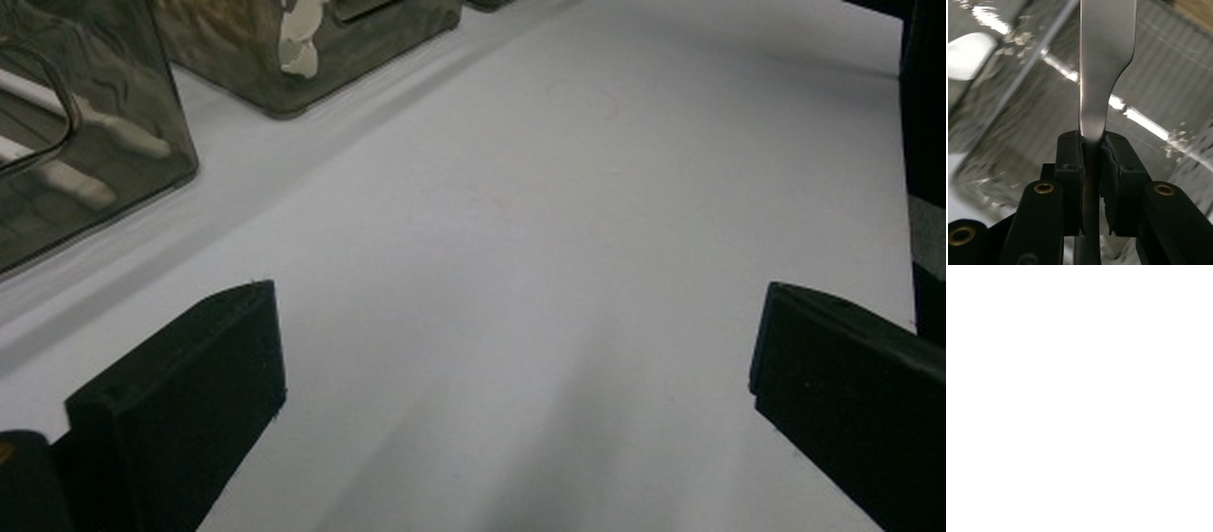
Query: Which has the larger distance to the camera, the knife seen at [1105, 61] or the surface at [1033, 160]?
Result: surface at [1033, 160]
Query: In this image, which is closer: the surface at [986, 79] or the surface at [1059, 87]?
Result: surface at [986, 79]
Query: how far is the knife seen at [1105, 61] from the surface at [1033, 160] in real life
Answer in centimetres. Leave out the unit.
Result: 15.8
Query: Taking depth into account, what's the distance between the surface at [1188, 63] and the surface at [986, 79] in centimetres? Leave out the unit.
Result: 19.3
Query: What distance is the surface at [1188, 63] from the camera at in centimetres? Leave out the unit.
Result: 24.5
Query: So is the surface at [1105, 227] further from the camera than 38 cm, would you say?
Result: No.
